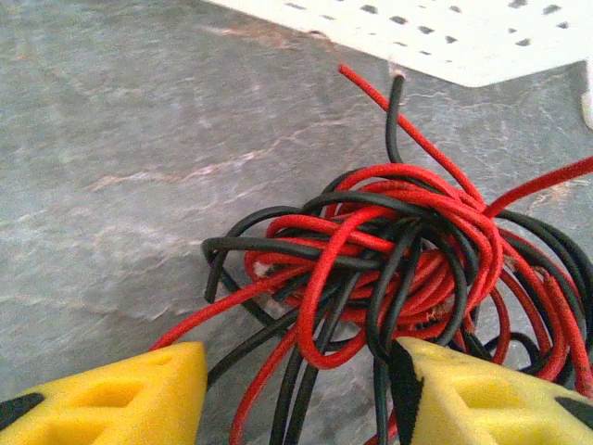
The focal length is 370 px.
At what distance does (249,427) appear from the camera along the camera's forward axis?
0.373ft

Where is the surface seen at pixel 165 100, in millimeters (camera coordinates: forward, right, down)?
(122, -43, -41)

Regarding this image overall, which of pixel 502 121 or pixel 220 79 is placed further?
pixel 502 121

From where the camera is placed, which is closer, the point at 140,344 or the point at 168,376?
the point at 168,376

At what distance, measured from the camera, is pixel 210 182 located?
0.403 feet

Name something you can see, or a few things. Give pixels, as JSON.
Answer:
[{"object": "cables", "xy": [398, 251]}]

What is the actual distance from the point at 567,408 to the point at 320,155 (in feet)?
0.340

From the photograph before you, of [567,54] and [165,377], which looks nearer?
[165,377]

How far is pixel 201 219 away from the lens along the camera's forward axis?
11.9 cm

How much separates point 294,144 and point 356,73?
1.78 inches

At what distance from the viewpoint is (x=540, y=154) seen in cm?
18.6

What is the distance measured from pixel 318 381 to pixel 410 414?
5.3 cm

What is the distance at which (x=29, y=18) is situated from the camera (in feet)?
0.365

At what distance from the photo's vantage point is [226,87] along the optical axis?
131mm

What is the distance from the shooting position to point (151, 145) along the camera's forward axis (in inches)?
4.64

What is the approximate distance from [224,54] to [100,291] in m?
0.091

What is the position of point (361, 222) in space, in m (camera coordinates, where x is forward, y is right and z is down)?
(0.098, 0.019, 0.000)

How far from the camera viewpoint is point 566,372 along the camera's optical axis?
10.9cm
